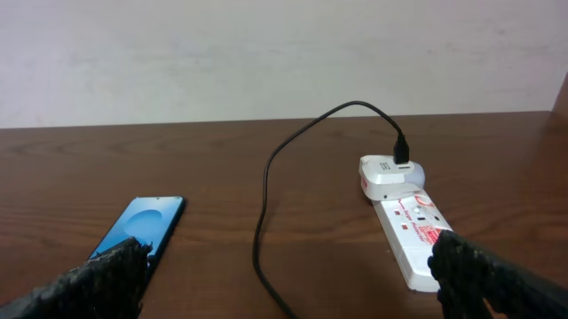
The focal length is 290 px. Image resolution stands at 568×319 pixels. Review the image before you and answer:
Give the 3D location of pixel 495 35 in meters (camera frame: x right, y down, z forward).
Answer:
(0.402, -0.229, 0.535)

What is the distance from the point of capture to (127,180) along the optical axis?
1.458 feet

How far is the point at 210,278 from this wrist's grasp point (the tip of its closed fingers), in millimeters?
221

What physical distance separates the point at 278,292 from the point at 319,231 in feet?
0.29

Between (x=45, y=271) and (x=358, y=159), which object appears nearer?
(x=45, y=271)

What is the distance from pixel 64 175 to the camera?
46.3 cm

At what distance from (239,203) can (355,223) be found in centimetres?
15.1

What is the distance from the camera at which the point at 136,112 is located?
620mm

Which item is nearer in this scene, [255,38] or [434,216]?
[434,216]

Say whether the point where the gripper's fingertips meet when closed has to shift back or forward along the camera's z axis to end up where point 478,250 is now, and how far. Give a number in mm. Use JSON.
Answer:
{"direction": "back", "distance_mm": 18}

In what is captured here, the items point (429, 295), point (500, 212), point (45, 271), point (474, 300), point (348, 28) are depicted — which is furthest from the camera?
point (348, 28)

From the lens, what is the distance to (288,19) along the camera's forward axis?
20.59 inches

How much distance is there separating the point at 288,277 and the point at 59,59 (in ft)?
2.03

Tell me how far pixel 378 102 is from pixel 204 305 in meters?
0.50

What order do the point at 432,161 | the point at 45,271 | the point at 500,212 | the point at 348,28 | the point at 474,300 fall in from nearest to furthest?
the point at 474,300, the point at 45,271, the point at 500,212, the point at 432,161, the point at 348,28

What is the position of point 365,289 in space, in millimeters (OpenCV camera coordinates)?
(79, 123, 268)

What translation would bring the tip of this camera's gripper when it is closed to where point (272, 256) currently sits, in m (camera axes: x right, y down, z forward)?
(-0.009, 0.070, 0.212)

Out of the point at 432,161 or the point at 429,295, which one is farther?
the point at 432,161

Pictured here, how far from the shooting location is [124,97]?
0.60m

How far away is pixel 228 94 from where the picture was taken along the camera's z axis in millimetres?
595

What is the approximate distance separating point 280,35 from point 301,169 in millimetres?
266

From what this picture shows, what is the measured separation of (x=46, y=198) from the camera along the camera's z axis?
413 mm

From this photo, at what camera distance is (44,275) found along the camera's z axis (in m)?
0.30

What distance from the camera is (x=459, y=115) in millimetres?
598

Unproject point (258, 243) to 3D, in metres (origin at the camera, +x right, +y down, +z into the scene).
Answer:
(-0.025, 0.096, 0.324)

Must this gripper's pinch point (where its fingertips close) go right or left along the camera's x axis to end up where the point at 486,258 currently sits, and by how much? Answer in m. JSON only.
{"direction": "right", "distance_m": 0.053}

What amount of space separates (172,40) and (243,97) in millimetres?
169
